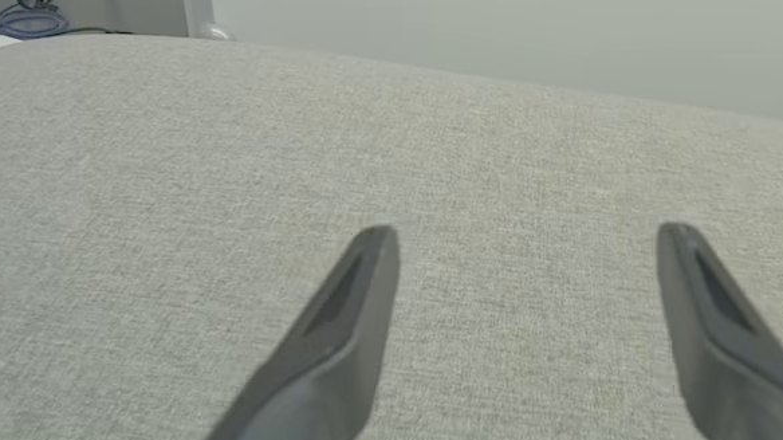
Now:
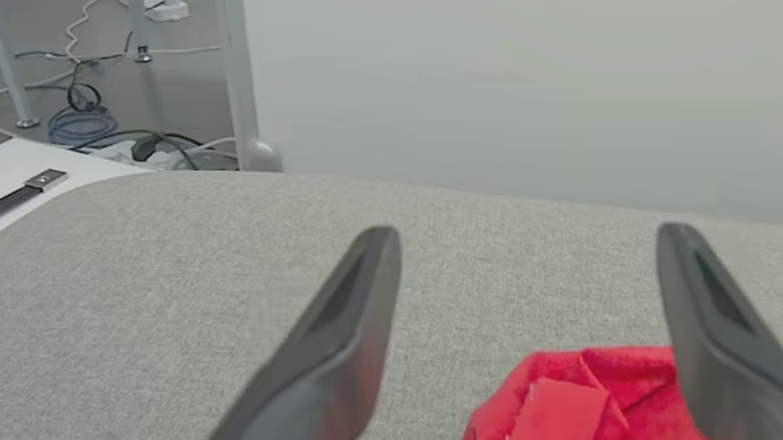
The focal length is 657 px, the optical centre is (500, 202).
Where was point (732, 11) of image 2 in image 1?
out of view
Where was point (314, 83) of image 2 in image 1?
out of view
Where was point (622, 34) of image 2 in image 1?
out of view
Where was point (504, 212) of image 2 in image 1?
[481, 86]
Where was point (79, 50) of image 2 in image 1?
out of view
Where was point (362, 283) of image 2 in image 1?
on the gripper
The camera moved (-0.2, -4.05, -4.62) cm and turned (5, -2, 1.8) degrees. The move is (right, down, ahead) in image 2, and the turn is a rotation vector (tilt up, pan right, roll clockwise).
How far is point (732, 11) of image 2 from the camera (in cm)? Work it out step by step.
Same point in image 1: out of view, so can't triangulate
Depth: about 58.1 cm
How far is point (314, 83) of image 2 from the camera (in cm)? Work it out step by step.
Same point in image 1: out of view, so can't triangulate
Depth: about 67.5 cm
